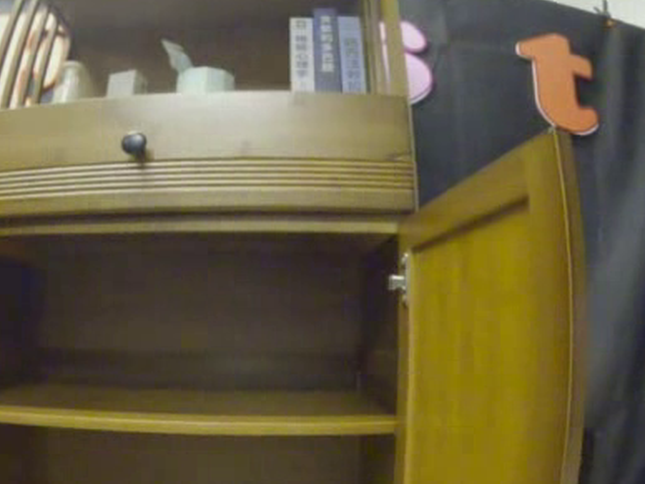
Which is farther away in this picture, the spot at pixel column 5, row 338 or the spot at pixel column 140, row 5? spot at pixel column 140, row 5
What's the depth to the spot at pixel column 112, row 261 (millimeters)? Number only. 850
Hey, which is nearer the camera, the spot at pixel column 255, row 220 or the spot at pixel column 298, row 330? spot at pixel column 255, row 220
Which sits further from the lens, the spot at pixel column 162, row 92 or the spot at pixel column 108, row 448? spot at pixel column 162, row 92
